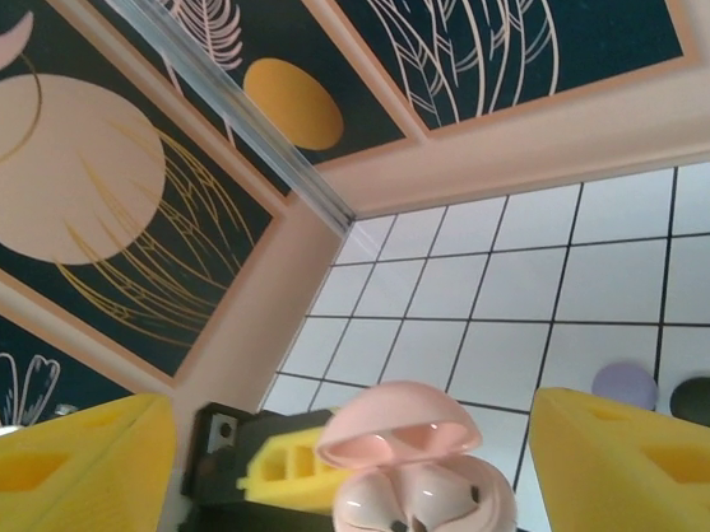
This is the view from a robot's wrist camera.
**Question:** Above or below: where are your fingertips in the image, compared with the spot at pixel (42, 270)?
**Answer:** Below

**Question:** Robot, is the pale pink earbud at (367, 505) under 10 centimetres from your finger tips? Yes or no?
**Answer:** Yes

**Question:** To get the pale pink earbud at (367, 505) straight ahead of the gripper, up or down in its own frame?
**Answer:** Down

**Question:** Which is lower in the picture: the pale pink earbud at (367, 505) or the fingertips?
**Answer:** The pale pink earbud at (367, 505)

